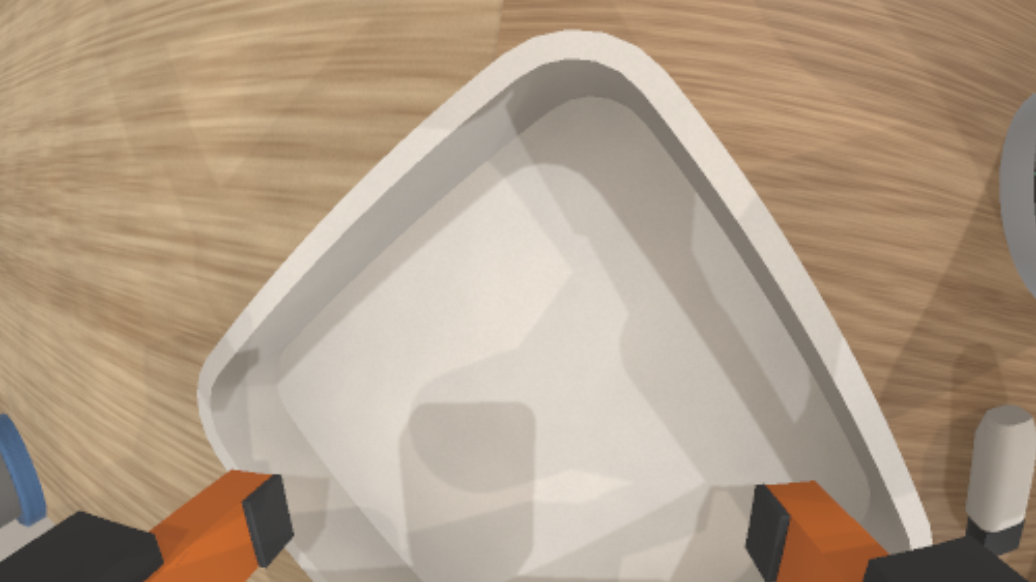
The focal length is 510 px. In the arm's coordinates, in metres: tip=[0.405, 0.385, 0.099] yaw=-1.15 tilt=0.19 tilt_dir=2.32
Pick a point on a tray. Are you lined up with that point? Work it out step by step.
Tray: at (554, 402)
Going straight down, the gripper lands at: (540, 461)
Error right in the image: about 0.004 m
Error up in the image: about 0.017 m
Image right, in the arm's axes = (cos(yaw), sin(yaw)) = (cos(-1.15), sin(-1.15)) = (0.408, -0.913)
Image up, in the arm's axes = (-sin(yaw), cos(yaw)) = (0.913, 0.408)
Move = error right * image right + error up * image up = 0.004 * (0.408, -0.913) + 0.017 * (0.913, 0.408) = (0.017, 0.003) m
Target = tip + move = (0.405, 0.385) + (0.017, 0.003) = (0.422, 0.388) m
Length of the move = sqrt(0.017^2 + 0.003^2) = 0.017 m
Lined up (within 0.02 m)? 0.017 < 0.02, so yes
